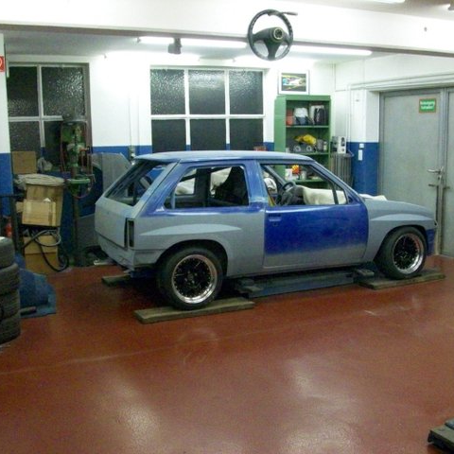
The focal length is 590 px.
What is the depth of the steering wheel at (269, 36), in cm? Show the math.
Edge pixels: (269, 9), (269, 61)
Physical size: about 38.9 cm
Size in pixels = 61 - 9 = 52 px
Depth = focal length * physical size / size in pixels = 590 * 38.9 / 52 = 441.4 cm
